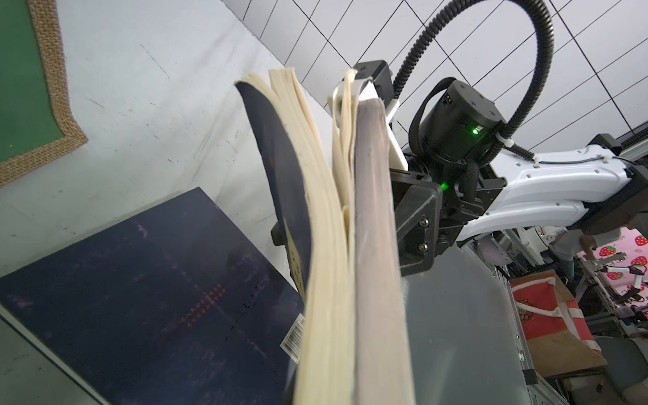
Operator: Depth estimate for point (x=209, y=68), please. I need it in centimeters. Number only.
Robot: 41.3
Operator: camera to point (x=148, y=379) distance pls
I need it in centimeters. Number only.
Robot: 17.3
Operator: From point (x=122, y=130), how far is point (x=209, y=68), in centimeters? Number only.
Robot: 19.0
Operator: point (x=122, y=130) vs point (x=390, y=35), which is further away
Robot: point (x=390, y=35)
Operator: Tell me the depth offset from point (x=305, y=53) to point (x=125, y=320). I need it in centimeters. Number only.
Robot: -42.4
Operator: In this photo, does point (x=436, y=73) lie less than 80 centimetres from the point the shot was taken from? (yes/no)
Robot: yes
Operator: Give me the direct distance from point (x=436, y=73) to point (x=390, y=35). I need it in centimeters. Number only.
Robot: 12.9
